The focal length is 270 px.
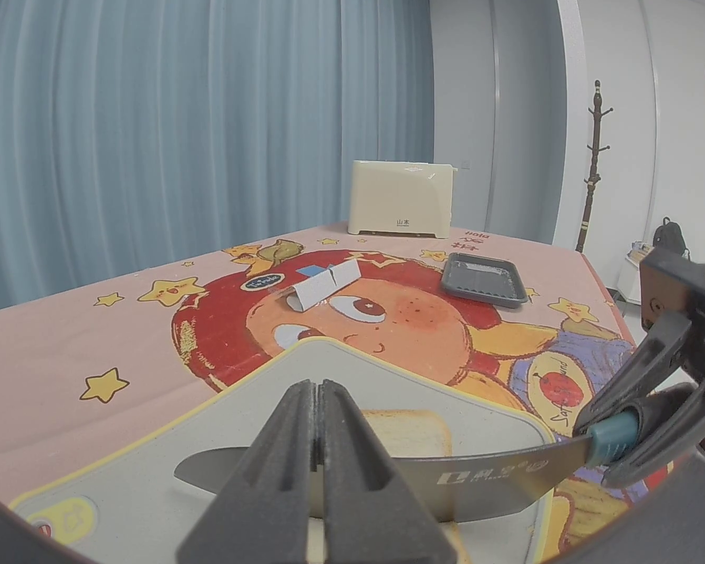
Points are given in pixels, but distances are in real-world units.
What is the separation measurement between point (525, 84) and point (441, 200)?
259.7cm

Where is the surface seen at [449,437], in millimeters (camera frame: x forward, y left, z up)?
(151, -59, -92)

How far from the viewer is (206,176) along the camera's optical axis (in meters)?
0.796

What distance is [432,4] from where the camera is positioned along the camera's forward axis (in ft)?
6.491

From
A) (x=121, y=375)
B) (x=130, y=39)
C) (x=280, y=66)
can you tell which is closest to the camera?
(x=121, y=375)

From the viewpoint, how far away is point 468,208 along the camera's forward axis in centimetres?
274.3

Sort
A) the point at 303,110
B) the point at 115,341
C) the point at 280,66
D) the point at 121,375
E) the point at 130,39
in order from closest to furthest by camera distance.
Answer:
the point at 121,375 → the point at 115,341 → the point at 130,39 → the point at 280,66 → the point at 303,110

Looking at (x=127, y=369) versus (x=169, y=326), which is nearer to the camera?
(x=127, y=369)

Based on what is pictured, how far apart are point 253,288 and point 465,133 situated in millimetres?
2897

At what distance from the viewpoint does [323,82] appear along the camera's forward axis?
44.26 inches

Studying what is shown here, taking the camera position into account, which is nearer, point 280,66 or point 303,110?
point 280,66

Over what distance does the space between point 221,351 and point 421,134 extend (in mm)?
2627

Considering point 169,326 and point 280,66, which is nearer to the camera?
point 169,326

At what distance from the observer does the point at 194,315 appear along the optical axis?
0.819ft

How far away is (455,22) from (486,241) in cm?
295.4

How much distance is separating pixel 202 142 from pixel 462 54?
277.9 centimetres

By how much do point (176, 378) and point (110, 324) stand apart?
12.1cm

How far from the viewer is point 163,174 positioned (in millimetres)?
673

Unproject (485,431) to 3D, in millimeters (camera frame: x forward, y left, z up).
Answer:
(155, -84, -93)

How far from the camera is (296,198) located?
119.2 cm

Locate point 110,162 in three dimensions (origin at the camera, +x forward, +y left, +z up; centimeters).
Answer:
(53.2, 67.4, 32.4)

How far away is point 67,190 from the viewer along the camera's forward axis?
0.477 metres

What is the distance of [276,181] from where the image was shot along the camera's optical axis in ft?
3.611
